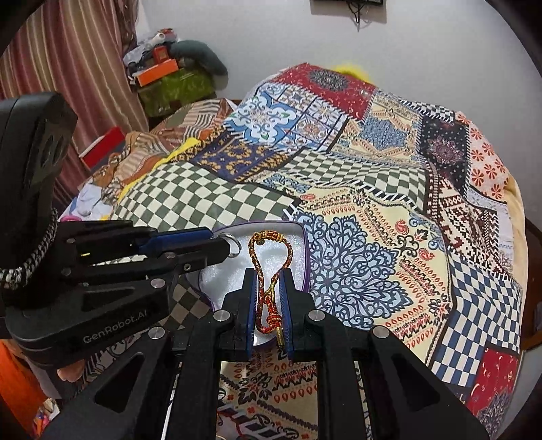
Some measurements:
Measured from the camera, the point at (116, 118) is 120.8 centimetres away.
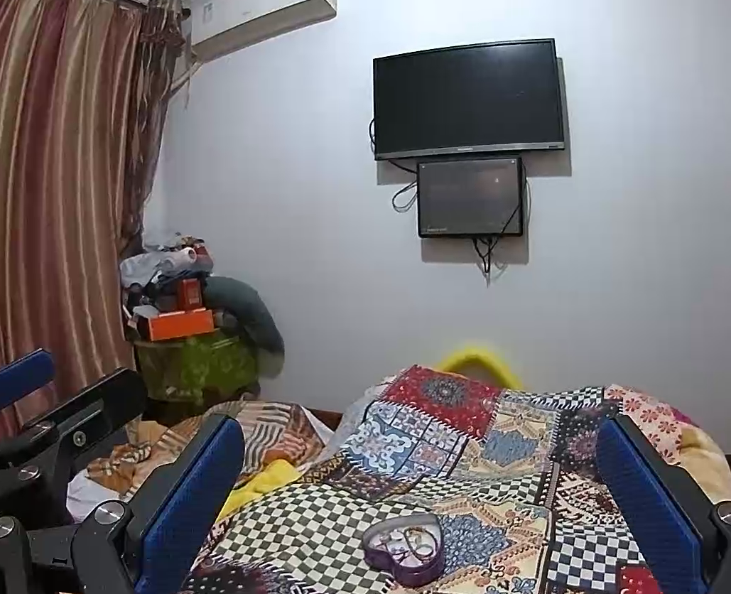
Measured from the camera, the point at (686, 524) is 6.7 centimetres away.
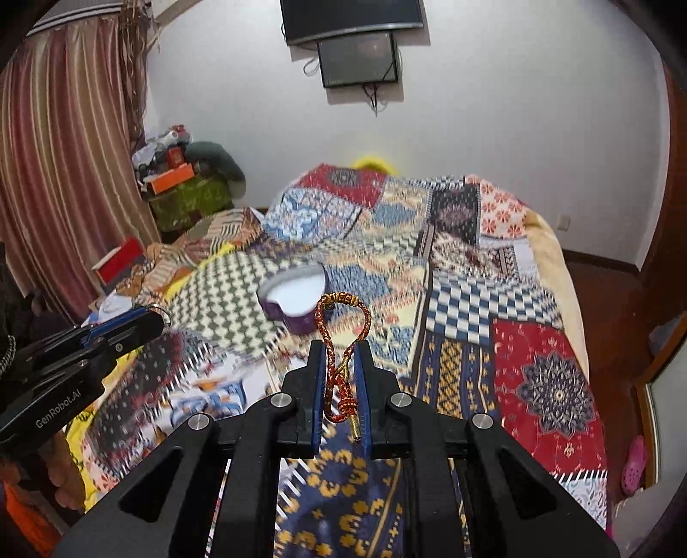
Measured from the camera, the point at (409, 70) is 99.1 centimetres away.
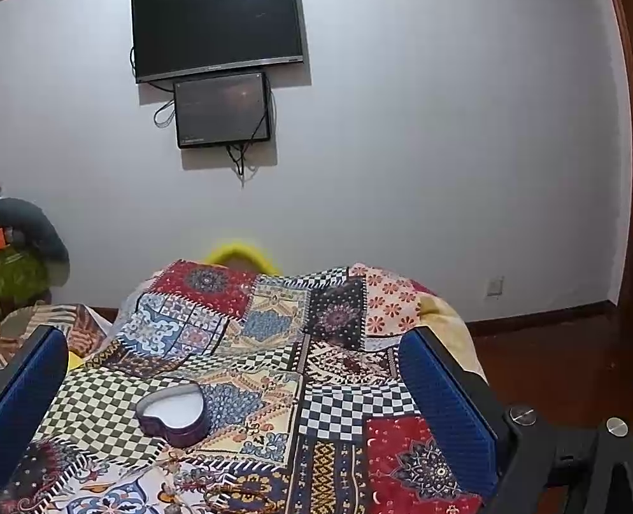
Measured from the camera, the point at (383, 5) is 144.5 centimetres away.
